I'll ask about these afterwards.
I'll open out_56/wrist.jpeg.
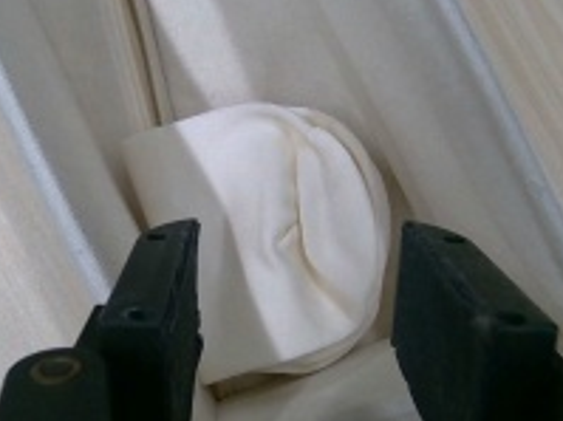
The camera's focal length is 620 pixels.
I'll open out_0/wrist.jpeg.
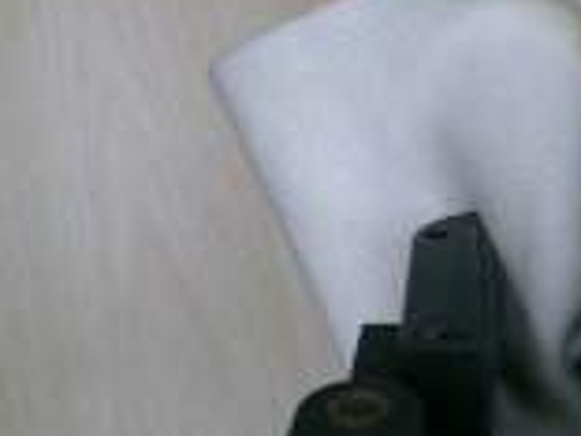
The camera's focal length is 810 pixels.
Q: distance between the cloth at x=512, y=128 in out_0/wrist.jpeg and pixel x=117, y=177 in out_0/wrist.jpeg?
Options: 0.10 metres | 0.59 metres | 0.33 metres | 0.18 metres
0.18 metres
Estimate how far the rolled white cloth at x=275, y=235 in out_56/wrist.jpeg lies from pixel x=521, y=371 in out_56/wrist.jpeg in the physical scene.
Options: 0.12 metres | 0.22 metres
0.12 metres
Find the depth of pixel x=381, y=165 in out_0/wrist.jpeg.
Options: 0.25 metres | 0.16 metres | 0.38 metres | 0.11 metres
0.11 metres
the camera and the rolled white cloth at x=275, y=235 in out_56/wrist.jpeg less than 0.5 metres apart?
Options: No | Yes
Yes
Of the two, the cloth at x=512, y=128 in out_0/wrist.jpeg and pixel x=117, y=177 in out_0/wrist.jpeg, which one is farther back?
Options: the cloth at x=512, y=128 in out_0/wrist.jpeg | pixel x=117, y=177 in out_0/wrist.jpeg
pixel x=117, y=177 in out_0/wrist.jpeg
